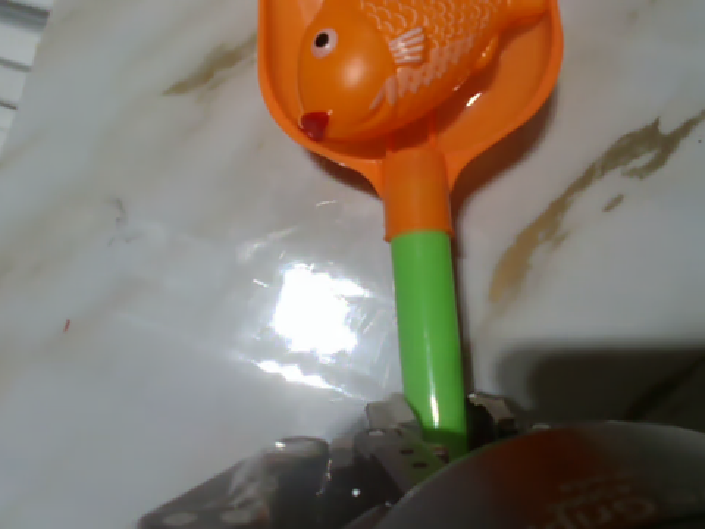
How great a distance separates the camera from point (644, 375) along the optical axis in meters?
0.251

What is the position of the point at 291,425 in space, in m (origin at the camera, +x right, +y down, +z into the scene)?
(-0.024, 0.063, 0.258)

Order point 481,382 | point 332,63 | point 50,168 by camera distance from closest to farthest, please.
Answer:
1. point 332,63
2. point 481,382
3. point 50,168

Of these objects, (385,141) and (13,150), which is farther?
(13,150)

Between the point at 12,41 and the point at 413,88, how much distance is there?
0.643 feet

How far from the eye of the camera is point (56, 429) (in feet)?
0.869

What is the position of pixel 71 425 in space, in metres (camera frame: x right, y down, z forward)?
(-0.114, 0.065, 0.265)

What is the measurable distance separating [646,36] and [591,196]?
0.219 ft

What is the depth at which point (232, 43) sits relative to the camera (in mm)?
278

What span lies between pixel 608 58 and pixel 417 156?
110mm

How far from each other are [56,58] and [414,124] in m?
0.170

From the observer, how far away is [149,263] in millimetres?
270

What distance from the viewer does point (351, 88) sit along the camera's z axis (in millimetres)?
193

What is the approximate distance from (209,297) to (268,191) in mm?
49

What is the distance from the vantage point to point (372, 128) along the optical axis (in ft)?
0.657

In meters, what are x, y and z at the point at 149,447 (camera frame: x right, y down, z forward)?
(-0.081, 0.073, 0.261)

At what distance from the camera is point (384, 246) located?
26.3cm

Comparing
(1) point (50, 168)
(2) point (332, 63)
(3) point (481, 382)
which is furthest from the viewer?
(1) point (50, 168)

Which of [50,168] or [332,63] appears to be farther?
[50,168]

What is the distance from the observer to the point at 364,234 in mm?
264

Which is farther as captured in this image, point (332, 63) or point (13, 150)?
point (13, 150)

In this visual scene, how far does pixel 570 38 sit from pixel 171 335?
7.77 inches

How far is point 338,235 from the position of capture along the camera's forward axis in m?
0.265
